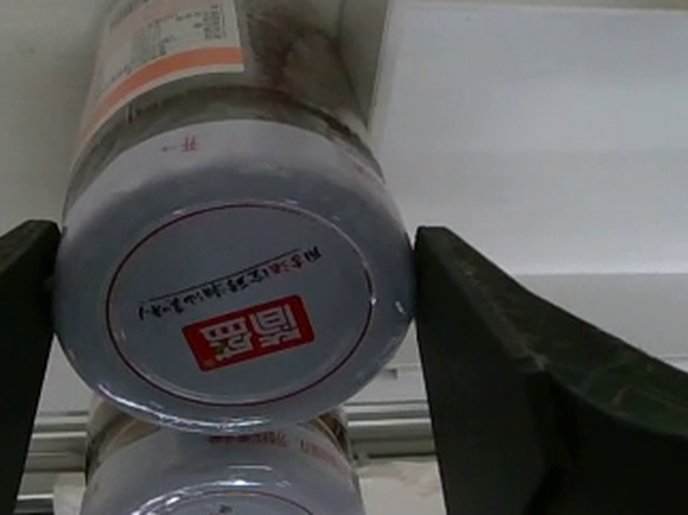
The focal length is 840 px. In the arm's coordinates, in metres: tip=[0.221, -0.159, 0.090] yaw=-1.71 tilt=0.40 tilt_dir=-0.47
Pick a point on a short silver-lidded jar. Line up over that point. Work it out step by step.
Short silver-lidded jar: at (233, 308)
Going straight down, the gripper lands at: (233, 243)
Offset right in the image ≈ -0.002 m
Offset up in the image ≈ -0.003 m
Image right, in the arm's axes = (cos(yaw), sin(yaw)) = (cos(-1.71), sin(-1.71)) = (-0.139, -0.990)
Image up, in the arm's axes = (-sin(yaw), cos(yaw)) = (0.990, -0.139)
Move = offset right × image right + offset up × image up = -0.002 × (-0.139, -0.990) + (-0.003) × (0.990, -0.139) = (-0.003, 0.002) m
Target = tip + move = (0.221, -0.159) + (-0.003, 0.002) = (0.218, -0.157) m
Distance to move = √((-0.003)² + 0.002²) = 0.004 m
Lined up already (within 0.02 m)? 0.004 < 0.02, so yes
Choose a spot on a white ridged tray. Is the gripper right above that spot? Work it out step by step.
White ridged tray: at (622, 118)
Going straight down, the gripper lands at: (233, 243)
Offset right in the image ≈ 0.116 m
Offset up in the image ≈ -0.019 m (measured in the arm's xy plane; from this camera angle, the point appears above the landing spot)
Image right, in the arm's axes = (cos(yaw), sin(yaw)) = (cos(-1.71), sin(-1.71)) = (-0.139, -0.990)
Image up, in the arm's axes = (-sin(yaw), cos(yaw)) = (0.990, -0.139)
Move = offset right × image right + offset up × image up = 0.116 × (-0.139, -0.990) + (-0.019) × (0.990, -0.139) = (-0.035, -0.112) m
Target = tip + move = (0.221, -0.159) + (-0.035, -0.112) = (0.186, -0.271) m
Distance to move = √((-0.035)² + (-0.112)²) = 0.117 m
Lined up (within 0.02 m)? 0.117 ≥ 0.02, so no
